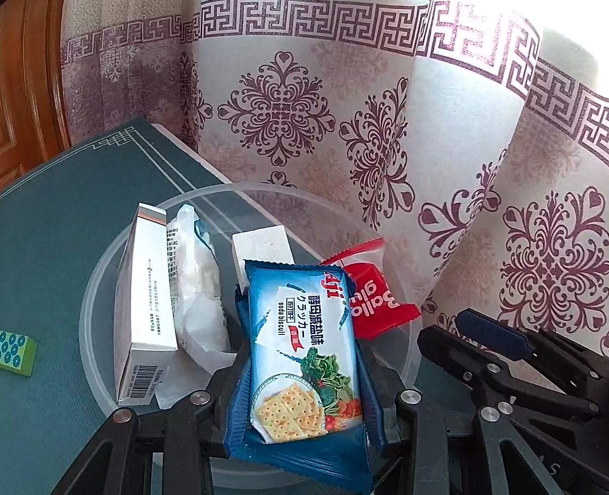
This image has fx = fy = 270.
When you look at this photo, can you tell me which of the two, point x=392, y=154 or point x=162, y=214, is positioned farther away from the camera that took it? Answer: point x=392, y=154
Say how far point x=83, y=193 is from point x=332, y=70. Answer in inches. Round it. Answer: 13
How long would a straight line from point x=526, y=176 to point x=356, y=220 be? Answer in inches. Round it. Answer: 6
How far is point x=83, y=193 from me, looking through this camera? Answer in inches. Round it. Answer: 10
